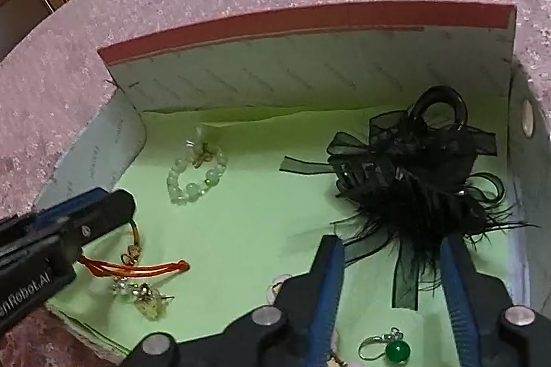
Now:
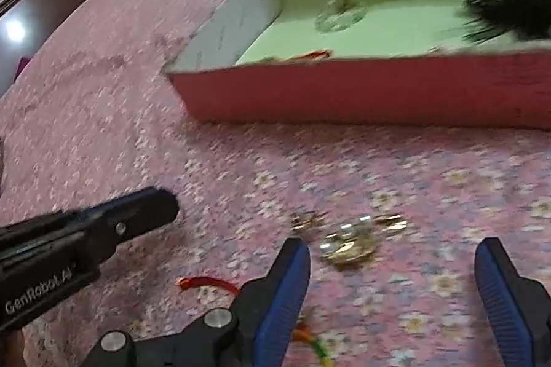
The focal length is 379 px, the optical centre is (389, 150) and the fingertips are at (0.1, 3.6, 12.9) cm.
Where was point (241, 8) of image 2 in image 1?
[94, 146]
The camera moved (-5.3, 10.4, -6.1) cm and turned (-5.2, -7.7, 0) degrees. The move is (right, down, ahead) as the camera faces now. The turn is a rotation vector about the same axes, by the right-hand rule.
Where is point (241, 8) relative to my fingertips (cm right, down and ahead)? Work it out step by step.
Match in image 1: (94, 146)
Lens distortion: too large to triangulate
Depth ≈ 29.1 cm
Right of the camera ≈ -12.7 cm
Down from the camera ≈ -12.2 cm
Offset = (right, down, depth) - fingertips = (-12.7, -12.2, 29.1) - (0.1, 3.6, 12.9) = (-12.8, -15.8, 16.2) cm
If I closed now, would that point be between the fingertips? no
